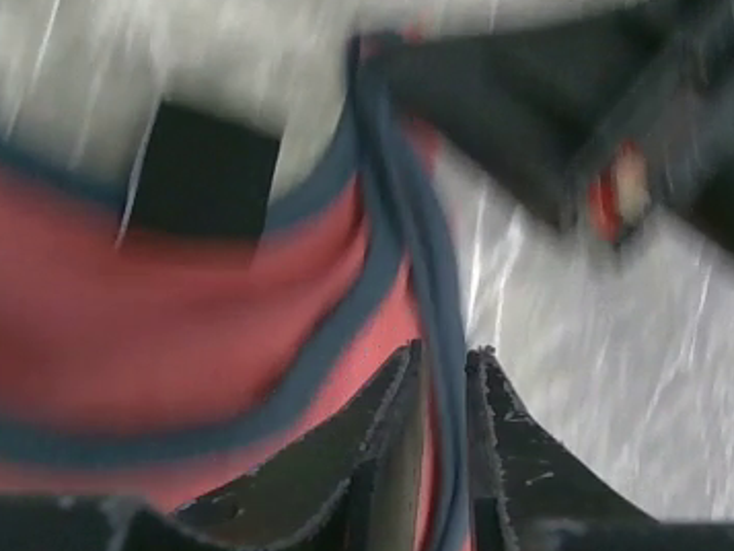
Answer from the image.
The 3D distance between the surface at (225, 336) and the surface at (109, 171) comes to 5.5 cm.
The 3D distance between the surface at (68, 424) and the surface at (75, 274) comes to 3.7 cm.
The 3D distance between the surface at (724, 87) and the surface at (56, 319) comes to 18.2 cm.
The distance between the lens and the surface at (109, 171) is 21.8 cm.
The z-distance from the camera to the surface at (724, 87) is 20.8 cm.
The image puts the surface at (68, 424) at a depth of 20.8 cm.
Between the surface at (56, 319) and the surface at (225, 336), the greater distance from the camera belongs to the surface at (225, 336).
